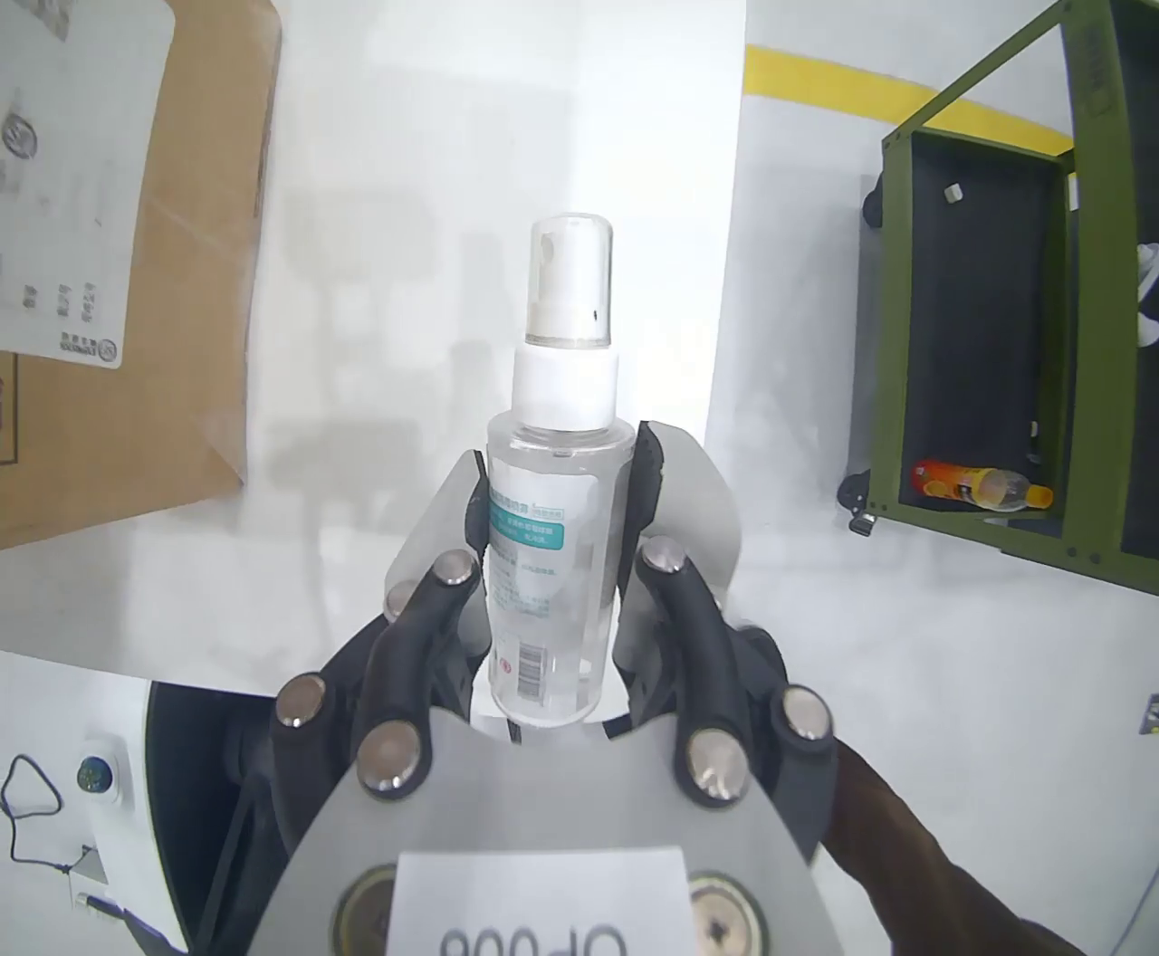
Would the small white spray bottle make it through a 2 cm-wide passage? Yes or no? No.
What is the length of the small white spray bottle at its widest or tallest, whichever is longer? 13.3 cm.
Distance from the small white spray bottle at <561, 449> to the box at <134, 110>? 18.2 cm.
